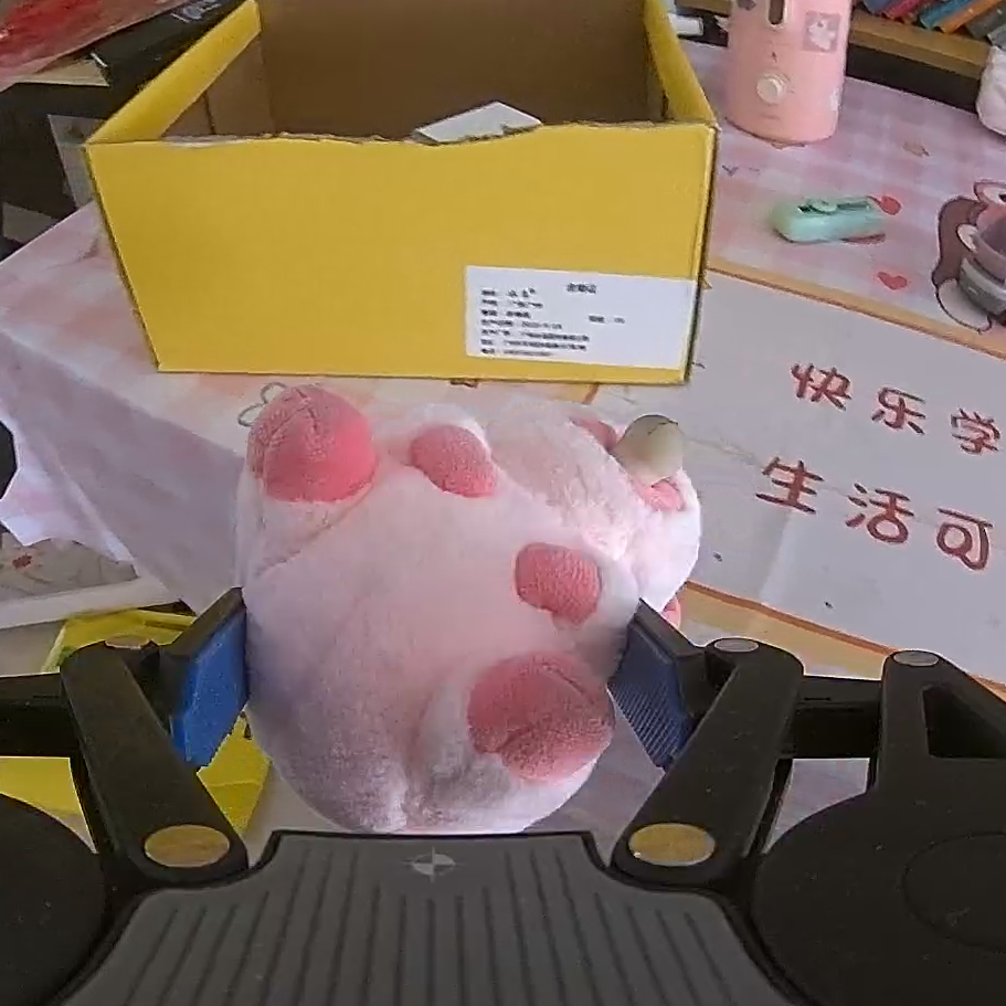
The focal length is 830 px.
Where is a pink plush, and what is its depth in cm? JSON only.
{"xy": [447, 575], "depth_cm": 11.7}
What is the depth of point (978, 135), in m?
0.519
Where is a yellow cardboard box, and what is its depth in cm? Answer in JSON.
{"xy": [276, 207], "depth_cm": 30.1}
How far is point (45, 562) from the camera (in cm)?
118.2
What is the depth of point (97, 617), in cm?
113.5
